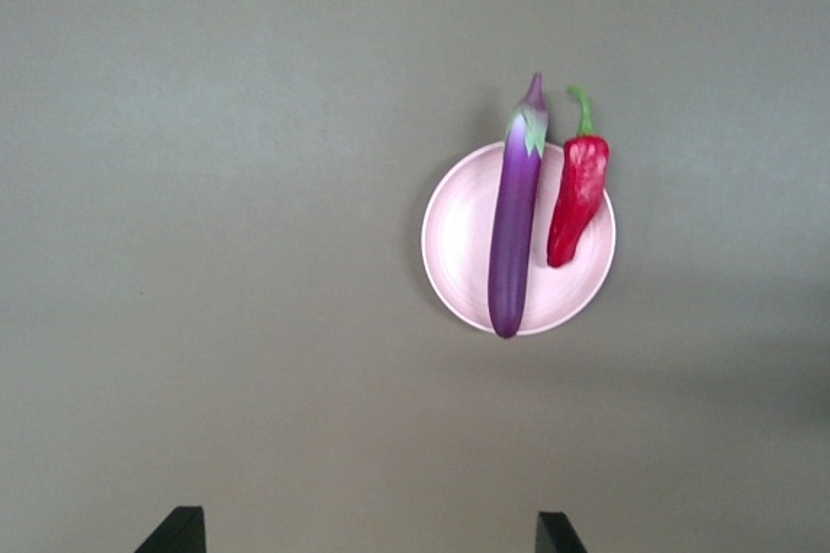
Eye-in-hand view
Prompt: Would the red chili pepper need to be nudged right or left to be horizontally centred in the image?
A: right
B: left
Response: B

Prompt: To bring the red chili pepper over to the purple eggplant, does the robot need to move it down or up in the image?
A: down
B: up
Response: A

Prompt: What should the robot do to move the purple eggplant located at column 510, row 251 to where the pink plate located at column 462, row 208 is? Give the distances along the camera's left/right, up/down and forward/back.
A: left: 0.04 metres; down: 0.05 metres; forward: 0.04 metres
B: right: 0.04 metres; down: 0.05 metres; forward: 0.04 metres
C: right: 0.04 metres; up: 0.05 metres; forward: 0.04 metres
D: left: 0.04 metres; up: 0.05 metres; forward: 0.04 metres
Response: D

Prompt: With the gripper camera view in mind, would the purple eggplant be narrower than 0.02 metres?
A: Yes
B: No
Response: B

